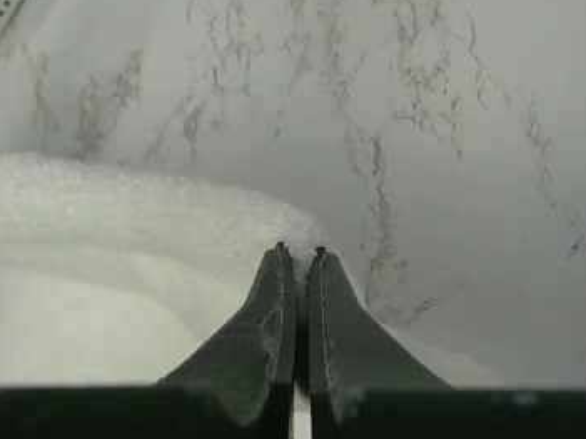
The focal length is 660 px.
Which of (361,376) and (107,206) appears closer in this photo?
(361,376)

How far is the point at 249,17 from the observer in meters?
0.486

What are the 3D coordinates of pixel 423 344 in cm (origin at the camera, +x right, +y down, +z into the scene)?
(7.3, 6.9, 36.5)

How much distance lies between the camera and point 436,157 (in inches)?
15.37

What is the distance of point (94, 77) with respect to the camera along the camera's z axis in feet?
1.773

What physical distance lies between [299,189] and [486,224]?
0.123 m

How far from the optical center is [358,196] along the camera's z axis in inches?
16.01

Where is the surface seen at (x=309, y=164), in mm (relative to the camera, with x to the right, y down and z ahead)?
(11, -37, 428)

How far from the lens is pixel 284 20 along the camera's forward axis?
47.1cm

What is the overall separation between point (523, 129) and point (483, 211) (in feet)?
0.176

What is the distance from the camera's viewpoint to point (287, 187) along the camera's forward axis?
0.431m

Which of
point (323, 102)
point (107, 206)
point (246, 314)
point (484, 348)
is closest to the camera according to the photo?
point (246, 314)

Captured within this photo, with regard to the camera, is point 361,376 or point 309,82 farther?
point 309,82

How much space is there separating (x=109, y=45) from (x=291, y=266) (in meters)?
0.461

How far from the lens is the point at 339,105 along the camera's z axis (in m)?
0.430

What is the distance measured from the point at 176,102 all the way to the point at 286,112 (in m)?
0.097

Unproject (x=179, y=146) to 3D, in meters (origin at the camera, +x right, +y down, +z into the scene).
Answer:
(-0.083, -0.054, 0.480)

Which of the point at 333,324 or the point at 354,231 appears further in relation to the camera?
the point at 354,231

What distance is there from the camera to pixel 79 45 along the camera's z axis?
0.560m

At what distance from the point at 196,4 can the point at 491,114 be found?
260 mm

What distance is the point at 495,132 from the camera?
0.379 metres

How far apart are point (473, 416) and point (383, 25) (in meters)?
0.426

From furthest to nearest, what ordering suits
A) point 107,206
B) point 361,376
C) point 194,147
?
point 194,147, point 107,206, point 361,376
